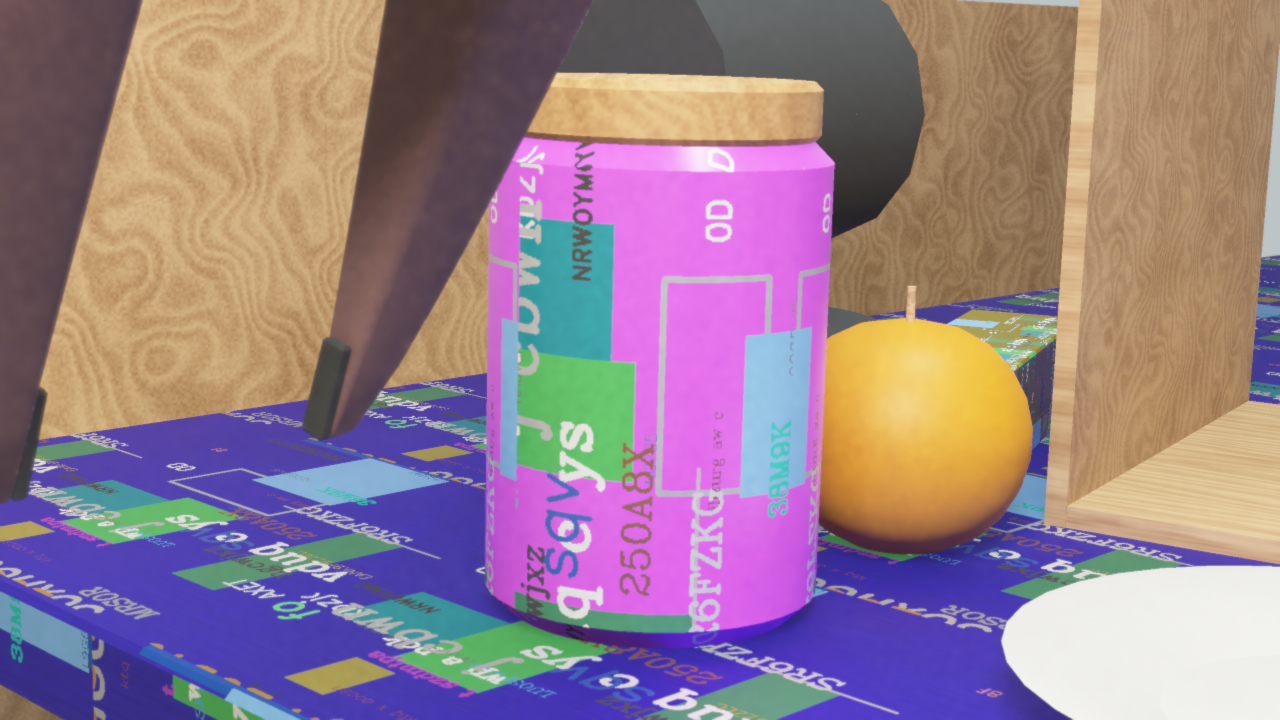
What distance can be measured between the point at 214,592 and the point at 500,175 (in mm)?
240

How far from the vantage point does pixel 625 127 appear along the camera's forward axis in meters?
0.421

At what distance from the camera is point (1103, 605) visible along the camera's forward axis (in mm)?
443

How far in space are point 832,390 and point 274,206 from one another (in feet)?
1.388

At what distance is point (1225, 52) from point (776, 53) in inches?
6.32

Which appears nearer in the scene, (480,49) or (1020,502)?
(480,49)

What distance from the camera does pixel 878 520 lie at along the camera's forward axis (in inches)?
19.97

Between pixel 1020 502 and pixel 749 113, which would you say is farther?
pixel 1020 502

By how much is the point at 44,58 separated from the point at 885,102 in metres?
0.535

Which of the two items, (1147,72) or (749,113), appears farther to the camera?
(1147,72)

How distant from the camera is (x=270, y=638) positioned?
0.444 meters

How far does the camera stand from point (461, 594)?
0.483 metres

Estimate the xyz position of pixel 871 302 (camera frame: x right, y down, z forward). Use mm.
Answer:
(153, -38, 1203)

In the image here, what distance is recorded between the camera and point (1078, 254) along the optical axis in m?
0.551

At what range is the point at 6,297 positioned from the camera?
0.696ft

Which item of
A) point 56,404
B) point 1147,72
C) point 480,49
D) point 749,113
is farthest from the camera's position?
point 56,404

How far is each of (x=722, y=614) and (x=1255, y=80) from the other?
370mm

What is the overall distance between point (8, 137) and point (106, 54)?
0.56 inches

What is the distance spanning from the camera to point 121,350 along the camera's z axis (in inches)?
31.92

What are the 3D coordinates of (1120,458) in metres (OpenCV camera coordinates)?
(0.159, 0.033, 0.605)

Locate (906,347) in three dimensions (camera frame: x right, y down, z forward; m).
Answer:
(0.074, -0.003, 0.509)

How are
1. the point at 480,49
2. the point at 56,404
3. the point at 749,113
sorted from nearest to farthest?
1. the point at 480,49
2. the point at 749,113
3. the point at 56,404

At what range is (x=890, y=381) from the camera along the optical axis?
502 mm
